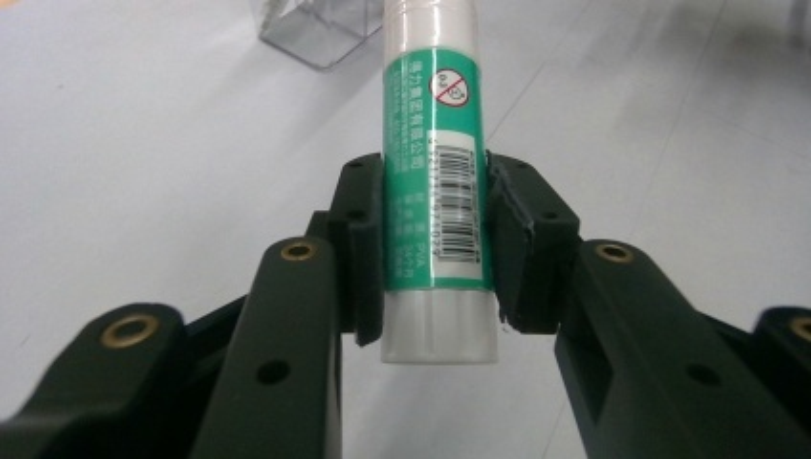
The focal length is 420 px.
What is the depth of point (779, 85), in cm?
29.9
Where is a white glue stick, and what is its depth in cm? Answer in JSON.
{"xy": [440, 301], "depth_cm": 8.5}
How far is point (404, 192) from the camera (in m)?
0.094
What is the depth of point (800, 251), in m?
0.222
